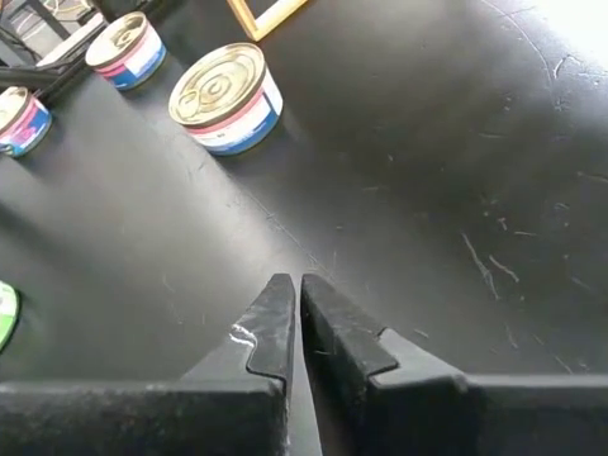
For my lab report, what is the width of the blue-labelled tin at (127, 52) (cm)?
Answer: From the image, the width of the blue-labelled tin at (127, 52) is estimated at 8.2cm.
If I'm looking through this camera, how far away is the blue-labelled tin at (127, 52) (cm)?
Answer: From where the picture was taken, the blue-labelled tin at (127, 52) is about 45.8cm away.
